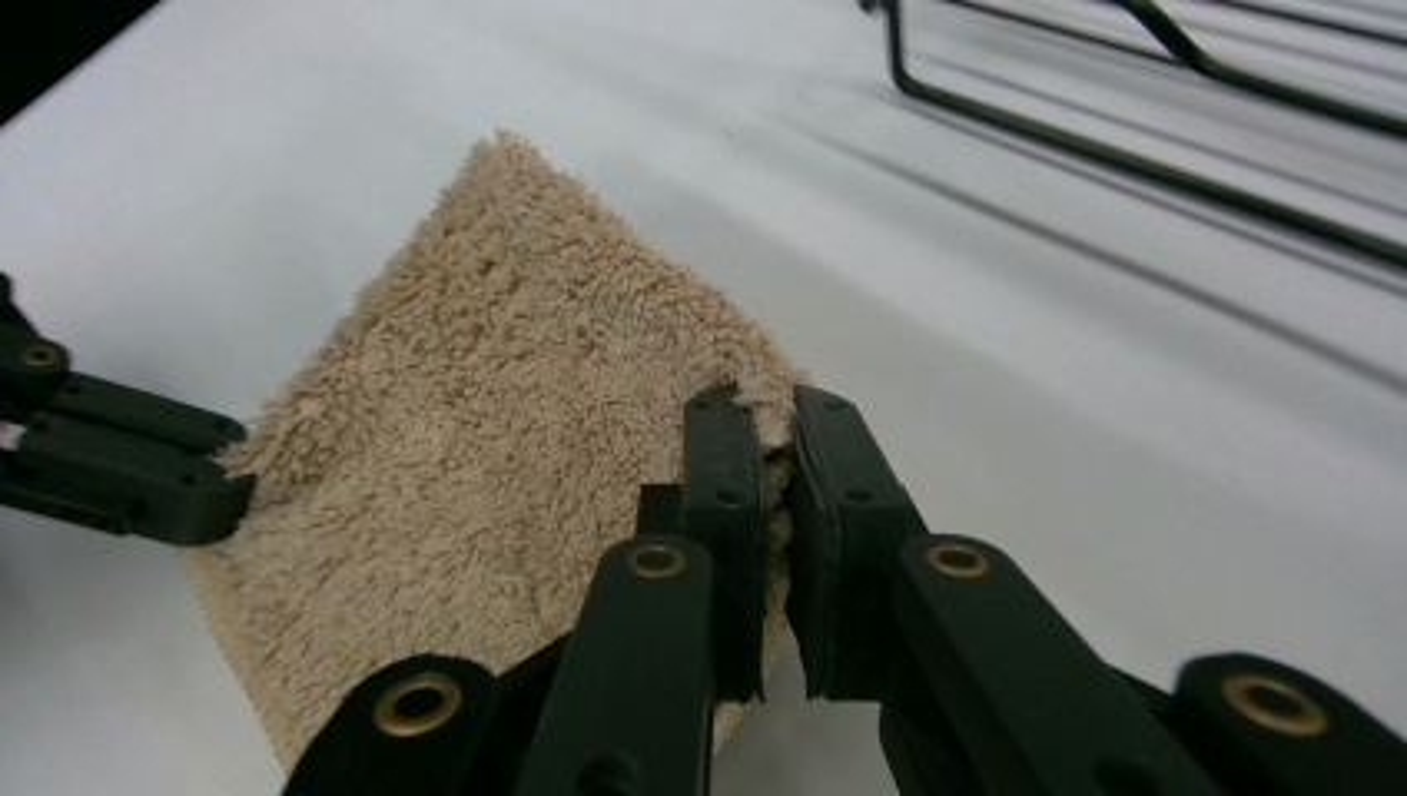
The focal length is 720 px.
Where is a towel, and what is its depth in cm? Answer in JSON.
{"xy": [482, 449], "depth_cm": 16.6}
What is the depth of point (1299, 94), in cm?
17.1
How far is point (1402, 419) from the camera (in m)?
0.137
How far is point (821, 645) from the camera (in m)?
0.079
